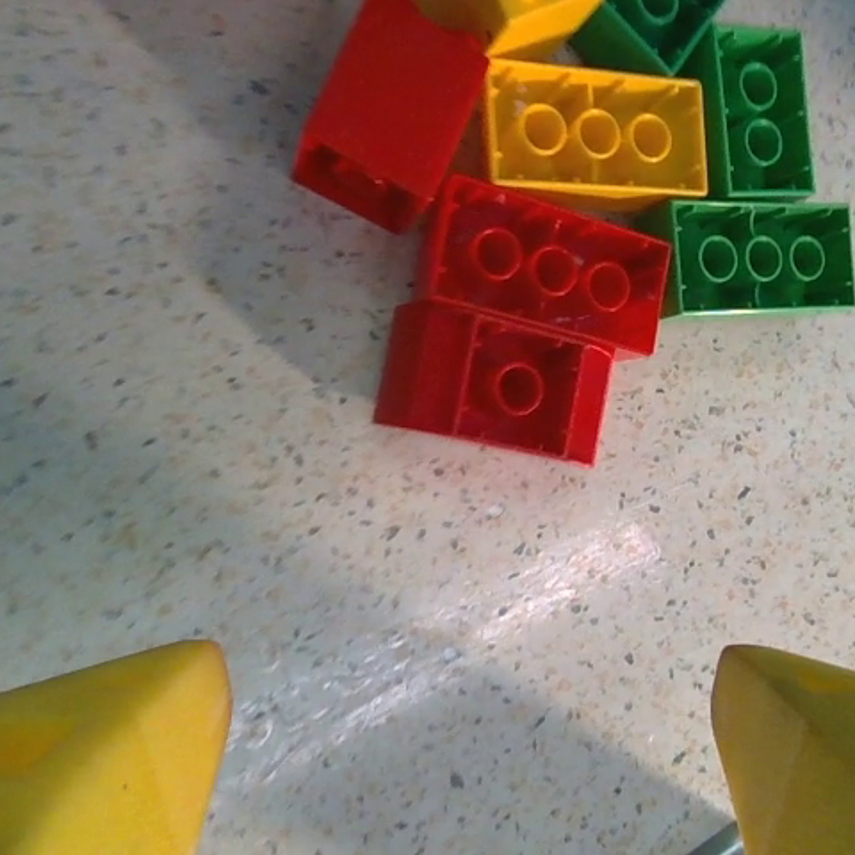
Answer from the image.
Tell the distance of the fingers tips to the red lego at (401,89).
A. 35 cm
B. 21 cm
C. 8 cm
D. 13 cm
D
